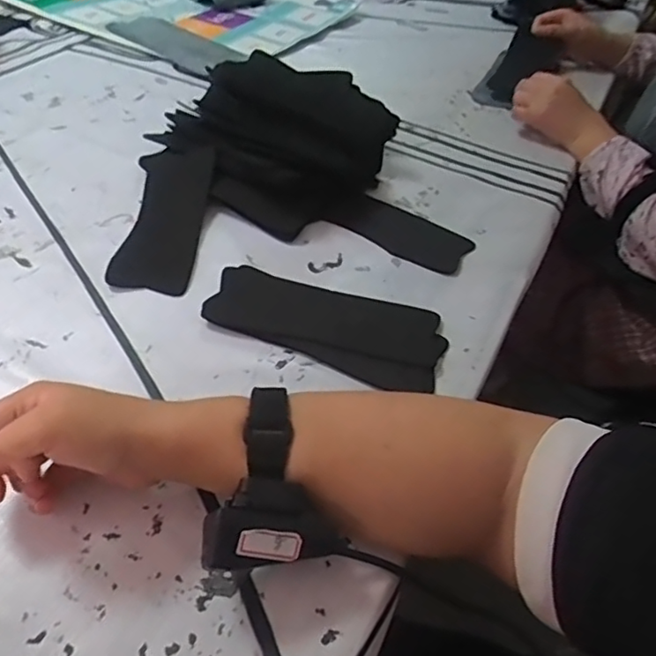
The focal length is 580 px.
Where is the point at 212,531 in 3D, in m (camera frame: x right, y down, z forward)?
(-0.062, 0.108, 0.310)

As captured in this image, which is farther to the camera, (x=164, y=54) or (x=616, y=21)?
(x=616, y=21)

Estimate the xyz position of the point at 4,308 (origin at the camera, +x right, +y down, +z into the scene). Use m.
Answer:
(-0.264, -0.016, 0.476)

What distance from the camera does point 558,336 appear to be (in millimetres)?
853

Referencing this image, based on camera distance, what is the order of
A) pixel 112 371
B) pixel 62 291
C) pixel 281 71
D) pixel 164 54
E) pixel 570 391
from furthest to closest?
pixel 570 391 > pixel 164 54 > pixel 281 71 > pixel 62 291 > pixel 112 371

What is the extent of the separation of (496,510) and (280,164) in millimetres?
388

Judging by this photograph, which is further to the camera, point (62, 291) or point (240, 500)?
point (62, 291)

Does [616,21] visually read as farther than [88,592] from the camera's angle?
Yes

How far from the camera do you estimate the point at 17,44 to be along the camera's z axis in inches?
34.08

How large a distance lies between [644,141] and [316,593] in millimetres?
663

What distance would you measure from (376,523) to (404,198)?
40.8 cm

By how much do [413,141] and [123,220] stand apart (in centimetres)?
38.3

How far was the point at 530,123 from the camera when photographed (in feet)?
2.580

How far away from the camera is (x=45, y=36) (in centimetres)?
89.4

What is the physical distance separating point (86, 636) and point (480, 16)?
3.951 feet

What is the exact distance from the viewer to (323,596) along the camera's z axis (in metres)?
0.339

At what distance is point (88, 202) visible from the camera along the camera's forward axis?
597 millimetres

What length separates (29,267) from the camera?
0.516 meters

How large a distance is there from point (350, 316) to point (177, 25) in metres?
0.752

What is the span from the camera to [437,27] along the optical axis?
106.7 cm

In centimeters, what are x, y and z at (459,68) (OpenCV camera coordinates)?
(21.1, -41.6, 93.5)

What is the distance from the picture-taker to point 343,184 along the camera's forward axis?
61.6 centimetres

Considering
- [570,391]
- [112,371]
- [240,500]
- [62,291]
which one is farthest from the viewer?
[570,391]
